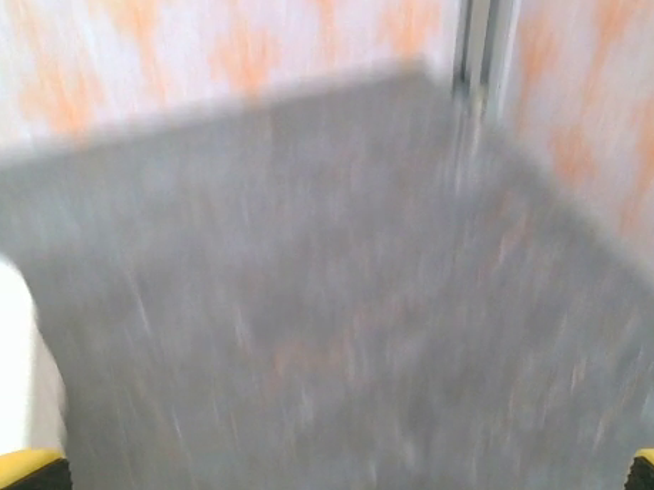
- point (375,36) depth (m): 0.480
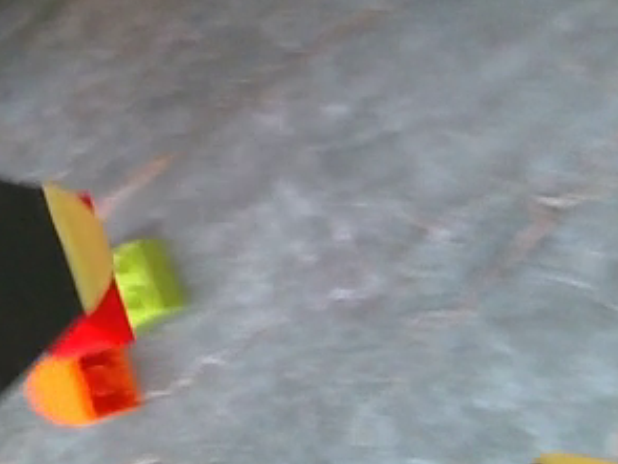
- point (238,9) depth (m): 0.323
